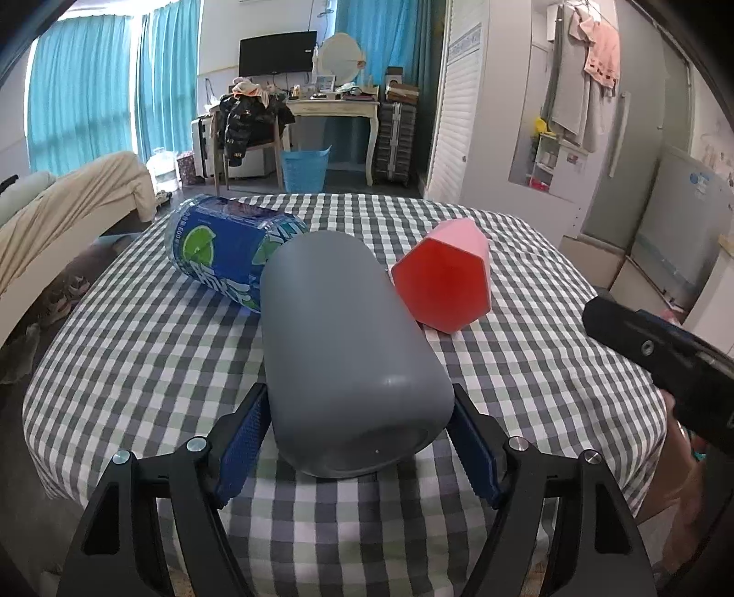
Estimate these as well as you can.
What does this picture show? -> A black gripper is around a smooth grey cup-like object on a checked cloth, with a blue drink container and a pink cup-like object behind it and a furnished room in the background.
Find the distance between the pink hexagonal plastic cup located at (442, 275) and the camera. -> The camera is 165 mm from the pink hexagonal plastic cup located at (442, 275).
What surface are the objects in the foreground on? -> They are on a table covered with a dark and white checked cloth.
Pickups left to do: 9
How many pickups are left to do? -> 9 pickups
depth from camera for the spot at pixel (221, 122) -> Maybe 1240 mm.
